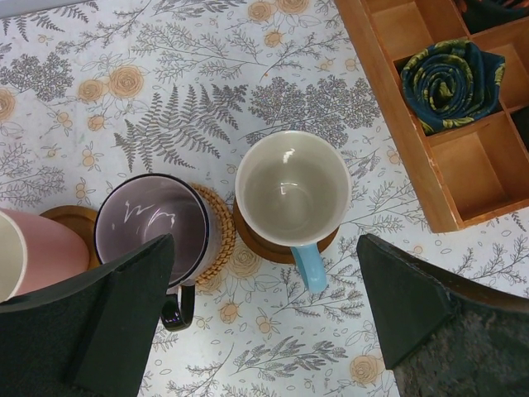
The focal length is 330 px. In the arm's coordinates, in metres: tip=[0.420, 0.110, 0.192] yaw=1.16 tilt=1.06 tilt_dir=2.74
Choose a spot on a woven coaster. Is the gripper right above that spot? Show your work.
Woven coaster: at (228, 240)
Spot straight below the gripper: (272, 253)
Offset right in the picture ≈ -0.044 m
Offset up in the picture ≈ 0.014 m
Picture right, in the arm's axes = (cos(yaw), sin(yaw)) = (cos(1.16), sin(1.16)) = (0.399, 0.917)
Picture up, in the arm's axes = (-sin(yaw), cos(yaw)) = (-0.917, 0.399)
Move = offset right · picture right + offset up · picture up = -0.044 · (0.399, 0.917) + 0.014 · (-0.917, 0.399) = (-0.030, -0.035) m
Target = tip + move = (0.420, 0.110) + (-0.030, -0.035) = (0.390, 0.075) m
Length of the move = √((-0.030)² + (-0.035)²) = 0.046 m
Lined up (within 0.02 m)? 0.046 ≥ 0.02, so no
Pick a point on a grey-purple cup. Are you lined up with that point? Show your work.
Grey-purple cup: at (151, 206)
Spot straight below the gripper: (272, 253)
Offset right in the picture ≈ -0.111 m
Offset up in the picture ≈ 0.042 m
Picture right, in the arm's axes = (cos(yaw), sin(yaw)) = (cos(1.16), sin(1.16)) = (0.399, 0.917)
Picture up, in the arm's axes = (-sin(yaw), cos(yaw)) = (-0.917, 0.399)
Move = offset right · picture right + offset up · picture up = -0.111 · (0.399, 0.917) + 0.042 · (-0.917, 0.399) = (-0.083, -0.085) m
Target = tip + move = (0.420, 0.110) + (-0.083, -0.085) = (0.337, 0.025) m
Length of the move = √((-0.083)² + (-0.085)²) = 0.119 m
Lined up (within 0.02 m)? 0.119 ≥ 0.02, so no
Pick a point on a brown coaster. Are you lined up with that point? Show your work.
Brown coaster: at (279, 254)
Spot straight below the gripper: (272, 253)
Offset right in the picture ≈ 0.008 m
Offset up in the picture ≈ -0.001 m
Picture right, in the arm's axes = (cos(yaw), sin(yaw)) = (cos(1.16), sin(1.16)) = (0.399, 0.917)
Picture up, in the arm's axes = (-sin(yaw), cos(yaw)) = (-0.917, 0.399)
Move = offset right · picture right + offset up · picture up = 0.008 · (0.399, 0.917) + (-0.001) · (-0.917, 0.399) = (0.004, 0.007) m
Target = tip + move = (0.420, 0.110) + (0.004, 0.007) = (0.424, 0.117) m
Length of the move = √(0.004² + 0.007²) = 0.008 m
Lined up (within 0.02 m)? 0.008 < 0.02, so yes
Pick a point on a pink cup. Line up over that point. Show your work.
Pink cup: at (43, 254)
Spot straight below the gripper: (272, 253)
Offset right in the picture ≈ -0.170 m
Offset up in the picture ≈ -0.003 m
Picture right, in the arm's axes = (cos(yaw), sin(yaw)) = (cos(1.16), sin(1.16)) = (0.399, 0.917)
Picture up, in the arm's axes = (-sin(yaw), cos(yaw)) = (-0.917, 0.399)
Move = offset right · picture right + offset up · picture up = -0.170 · (0.399, 0.917) + (-0.003) · (-0.917, 0.399) = (-0.065, -0.157) m
Target = tip + move = (0.420, 0.110) + (-0.065, -0.157) = (0.355, -0.047) m
Length of the move = √((-0.065)² + (-0.157)²) = 0.170 m
Lined up to begin with (within 0.02 m)? 0.170 ≥ 0.02, so no
